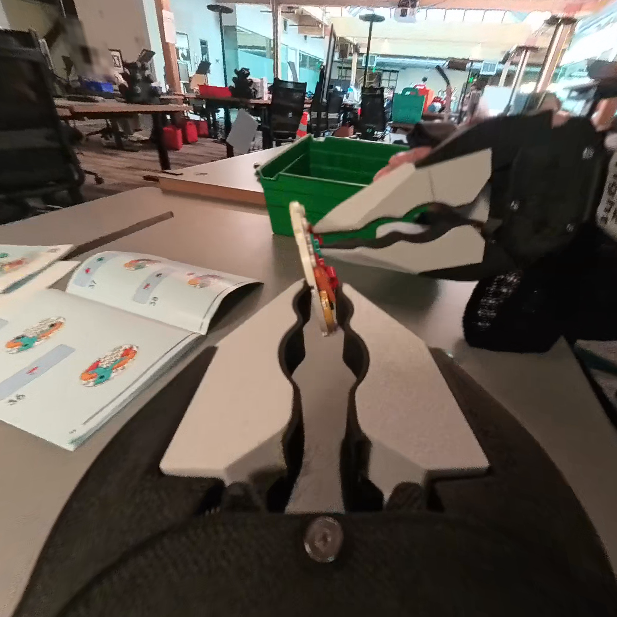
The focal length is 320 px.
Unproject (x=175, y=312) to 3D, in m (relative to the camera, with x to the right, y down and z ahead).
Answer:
(-0.126, 0.005, 0.319)

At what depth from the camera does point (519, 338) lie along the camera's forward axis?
280 mm

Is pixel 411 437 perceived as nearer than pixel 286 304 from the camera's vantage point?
Yes

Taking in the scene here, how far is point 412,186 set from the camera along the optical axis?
0.565ft

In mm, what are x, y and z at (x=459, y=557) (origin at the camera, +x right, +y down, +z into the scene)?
(22, 37, 46)

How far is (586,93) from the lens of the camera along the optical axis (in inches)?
123.85

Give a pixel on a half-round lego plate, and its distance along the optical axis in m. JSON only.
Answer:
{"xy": [327, 308], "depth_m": 0.133}

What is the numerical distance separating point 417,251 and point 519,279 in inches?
4.40

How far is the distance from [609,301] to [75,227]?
2.101 ft

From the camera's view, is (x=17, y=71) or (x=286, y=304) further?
(x=17, y=71)

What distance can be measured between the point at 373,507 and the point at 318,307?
127 millimetres

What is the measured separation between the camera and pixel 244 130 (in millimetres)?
4133

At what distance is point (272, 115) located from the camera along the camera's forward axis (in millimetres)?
4175

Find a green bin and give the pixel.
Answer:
(317, 178)

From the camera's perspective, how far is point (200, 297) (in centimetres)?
32.3

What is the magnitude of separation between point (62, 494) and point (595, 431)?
35.2 cm

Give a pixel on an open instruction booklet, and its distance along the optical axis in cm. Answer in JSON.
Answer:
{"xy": [88, 329], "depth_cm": 29.4}

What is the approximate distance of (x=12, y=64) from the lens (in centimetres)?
153.5

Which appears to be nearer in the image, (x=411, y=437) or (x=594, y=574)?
(x=594, y=574)

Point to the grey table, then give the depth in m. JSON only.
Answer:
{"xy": [4, 517], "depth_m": 0.173}

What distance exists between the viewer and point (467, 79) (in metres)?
4.695
